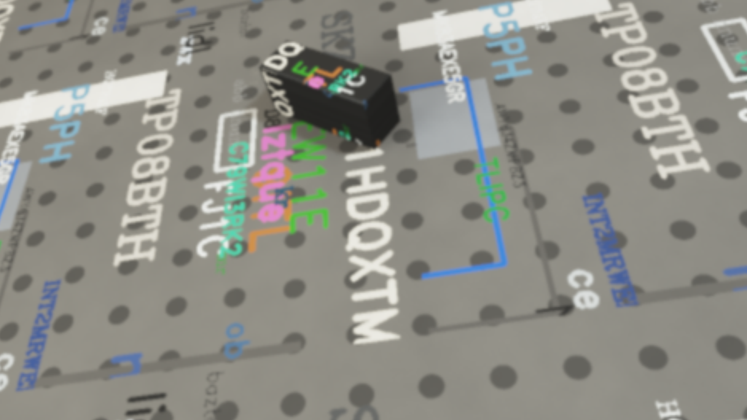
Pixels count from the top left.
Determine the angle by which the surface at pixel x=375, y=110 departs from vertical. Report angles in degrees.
Approx. 0 degrees.
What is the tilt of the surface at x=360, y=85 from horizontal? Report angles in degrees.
Approx. 0 degrees.
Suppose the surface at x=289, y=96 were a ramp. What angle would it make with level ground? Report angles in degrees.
Approx. 90 degrees.
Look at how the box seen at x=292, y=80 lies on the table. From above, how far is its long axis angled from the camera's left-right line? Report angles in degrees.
Approx. 36 degrees.
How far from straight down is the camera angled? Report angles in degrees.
Approx. 41 degrees.
